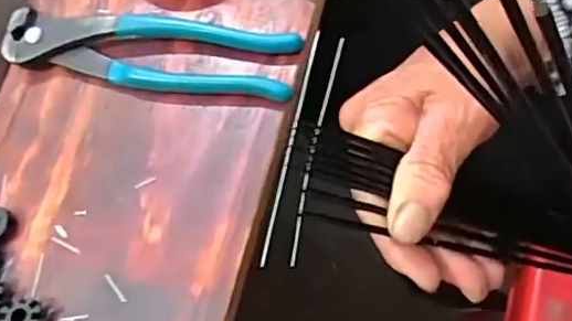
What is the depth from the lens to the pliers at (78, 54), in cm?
35.9
